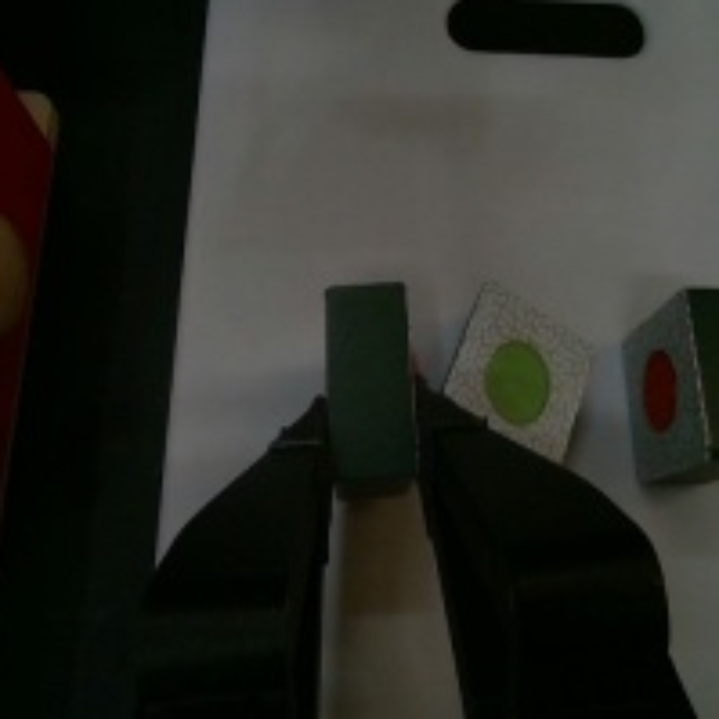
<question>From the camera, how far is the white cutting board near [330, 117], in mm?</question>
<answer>198 mm.</answer>
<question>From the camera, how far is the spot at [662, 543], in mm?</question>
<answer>170 mm.</answer>
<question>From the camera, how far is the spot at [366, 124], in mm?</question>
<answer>198 mm.</answer>
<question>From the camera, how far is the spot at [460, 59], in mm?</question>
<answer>204 mm.</answer>
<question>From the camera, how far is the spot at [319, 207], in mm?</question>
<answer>191 mm.</answer>
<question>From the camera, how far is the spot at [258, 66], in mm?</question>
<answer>203 mm.</answer>
